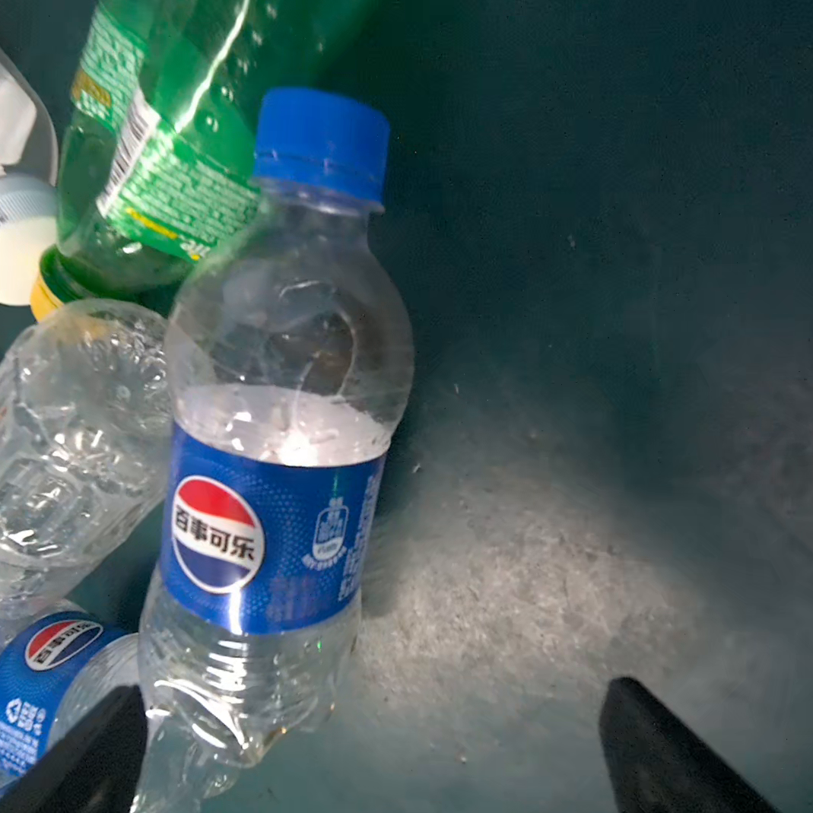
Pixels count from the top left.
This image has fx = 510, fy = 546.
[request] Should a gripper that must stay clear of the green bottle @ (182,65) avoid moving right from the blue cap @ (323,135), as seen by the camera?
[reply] No
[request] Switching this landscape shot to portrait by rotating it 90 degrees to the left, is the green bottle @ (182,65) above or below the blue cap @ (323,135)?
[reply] Below
